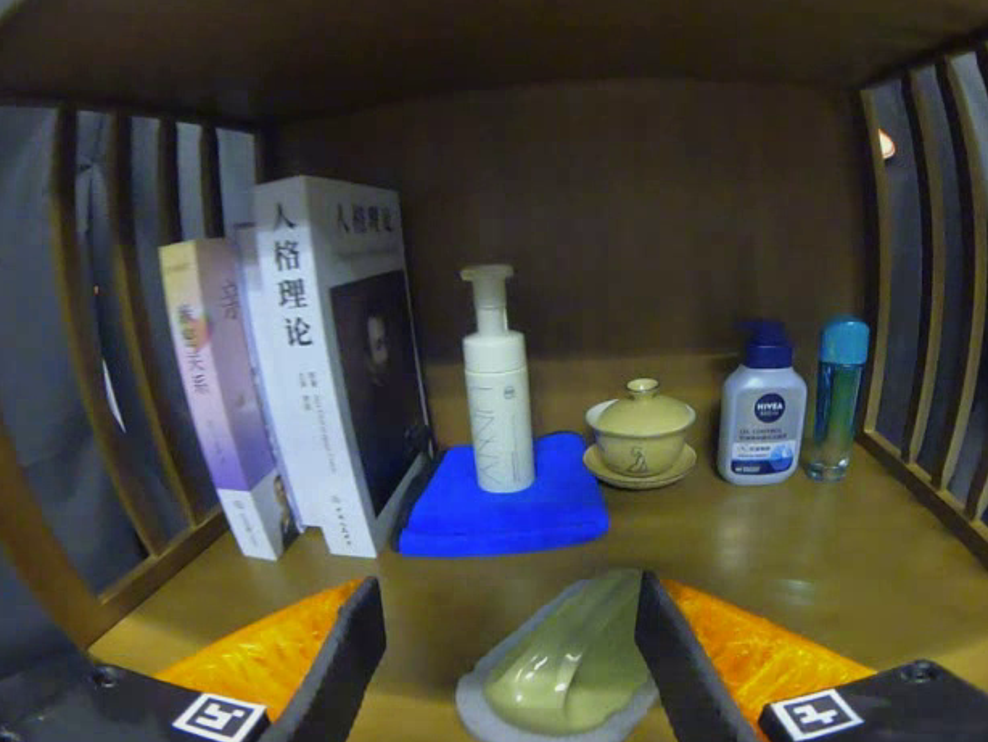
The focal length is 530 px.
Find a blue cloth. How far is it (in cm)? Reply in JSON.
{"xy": [465, 523], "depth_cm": 31.3}
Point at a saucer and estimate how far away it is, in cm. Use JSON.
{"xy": [594, 459], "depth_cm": 39.0}
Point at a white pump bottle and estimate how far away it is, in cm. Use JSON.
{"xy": [494, 346], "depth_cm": 33.6}
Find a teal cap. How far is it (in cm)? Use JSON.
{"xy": [845, 338], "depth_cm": 31.0}
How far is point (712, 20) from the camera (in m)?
0.225
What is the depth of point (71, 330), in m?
0.214
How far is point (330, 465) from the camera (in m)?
0.289
